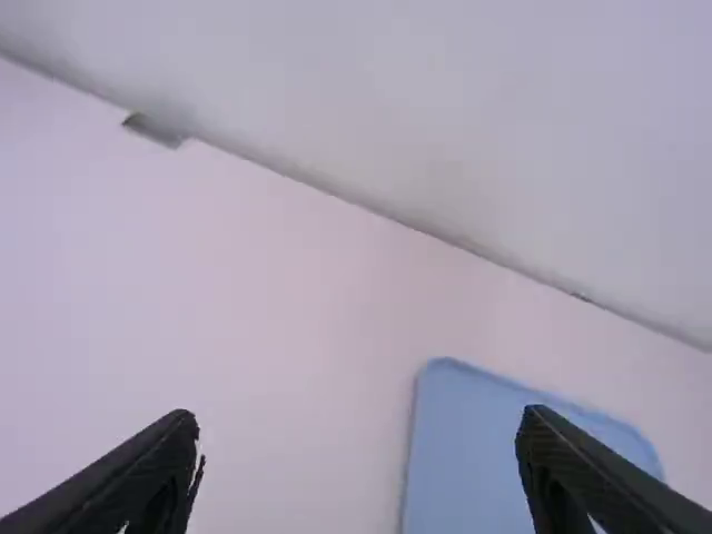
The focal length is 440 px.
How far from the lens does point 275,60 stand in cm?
44.6

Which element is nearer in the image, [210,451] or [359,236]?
[210,451]

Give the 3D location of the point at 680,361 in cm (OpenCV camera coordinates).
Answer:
(43.0, 11.8, 57.5)

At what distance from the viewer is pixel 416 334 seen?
17.61 inches

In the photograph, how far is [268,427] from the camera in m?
0.342

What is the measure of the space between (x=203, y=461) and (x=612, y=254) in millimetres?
503

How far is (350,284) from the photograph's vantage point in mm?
457

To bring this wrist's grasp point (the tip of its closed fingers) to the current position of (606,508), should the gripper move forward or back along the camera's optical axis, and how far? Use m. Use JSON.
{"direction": "back", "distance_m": 0.032}

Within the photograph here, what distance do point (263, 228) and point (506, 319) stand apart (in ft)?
0.967

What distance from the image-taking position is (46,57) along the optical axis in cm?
49.4

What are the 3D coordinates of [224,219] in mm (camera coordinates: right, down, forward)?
(-137, -54, 450)

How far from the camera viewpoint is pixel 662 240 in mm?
503

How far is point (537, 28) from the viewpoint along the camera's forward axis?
376 millimetres

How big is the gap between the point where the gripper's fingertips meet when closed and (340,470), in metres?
0.275

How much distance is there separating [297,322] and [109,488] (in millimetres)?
345

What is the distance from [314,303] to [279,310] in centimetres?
3.6

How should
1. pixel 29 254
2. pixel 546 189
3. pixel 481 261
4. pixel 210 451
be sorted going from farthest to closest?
1. pixel 481 261
2. pixel 546 189
3. pixel 29 254
4. pixel 210 451

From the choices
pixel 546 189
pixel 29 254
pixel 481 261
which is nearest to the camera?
pixel 29 254

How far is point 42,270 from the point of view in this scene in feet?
1.159

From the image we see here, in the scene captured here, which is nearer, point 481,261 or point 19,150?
point 19,150

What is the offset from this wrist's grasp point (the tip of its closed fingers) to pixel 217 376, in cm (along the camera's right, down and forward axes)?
(-11.4, 4.9, 25.7)

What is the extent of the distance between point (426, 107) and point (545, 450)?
422 millimetres

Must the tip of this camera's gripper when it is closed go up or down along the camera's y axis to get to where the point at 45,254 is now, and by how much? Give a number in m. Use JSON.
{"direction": "up", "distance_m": 0.050}

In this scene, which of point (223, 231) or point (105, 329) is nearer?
point (105, 329)

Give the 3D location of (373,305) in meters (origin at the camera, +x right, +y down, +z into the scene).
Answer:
(0.016, 0.034, 0.451)

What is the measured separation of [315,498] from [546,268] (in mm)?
412

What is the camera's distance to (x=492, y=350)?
0.469 m
